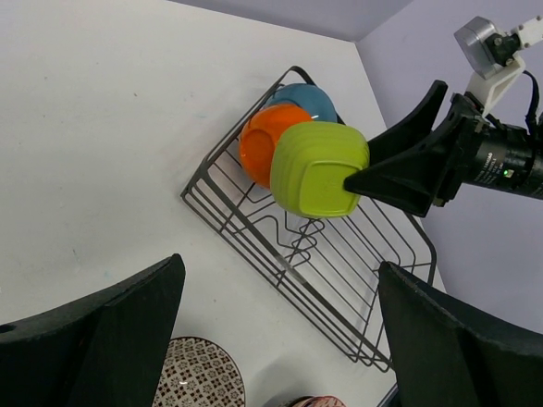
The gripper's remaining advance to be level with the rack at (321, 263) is 246 mm.
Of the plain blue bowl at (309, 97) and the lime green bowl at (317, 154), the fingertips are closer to the lime green bowl.
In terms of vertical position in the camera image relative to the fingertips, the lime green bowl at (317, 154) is further up.
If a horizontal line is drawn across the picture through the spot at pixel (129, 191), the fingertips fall below it.
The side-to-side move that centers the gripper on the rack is 46 mm to the right.
